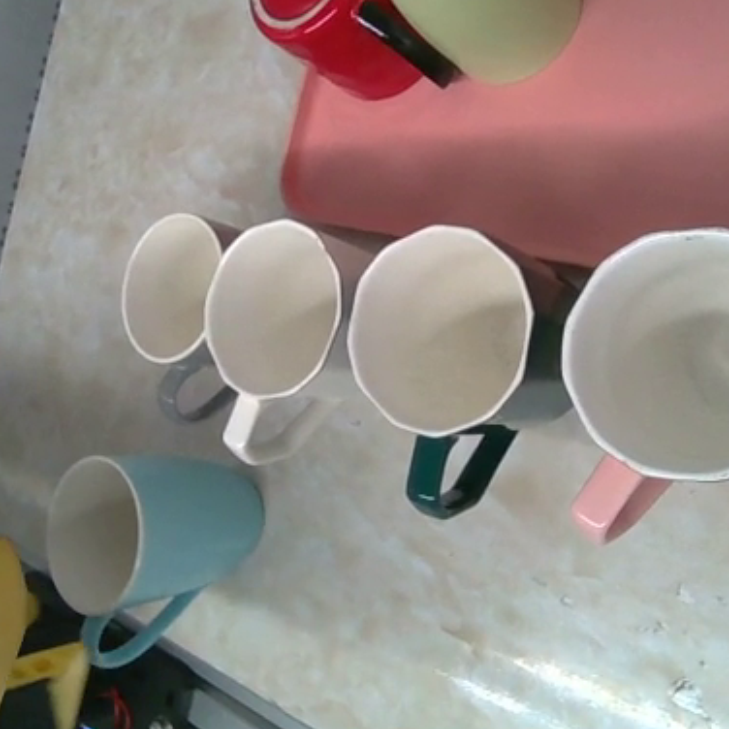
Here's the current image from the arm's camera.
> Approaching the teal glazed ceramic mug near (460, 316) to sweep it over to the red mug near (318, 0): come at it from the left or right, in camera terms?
right
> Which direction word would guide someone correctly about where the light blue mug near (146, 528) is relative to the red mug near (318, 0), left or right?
left
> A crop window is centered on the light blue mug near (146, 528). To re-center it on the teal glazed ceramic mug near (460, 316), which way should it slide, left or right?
right
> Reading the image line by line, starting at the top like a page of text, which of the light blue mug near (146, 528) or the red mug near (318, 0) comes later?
the light blue mug
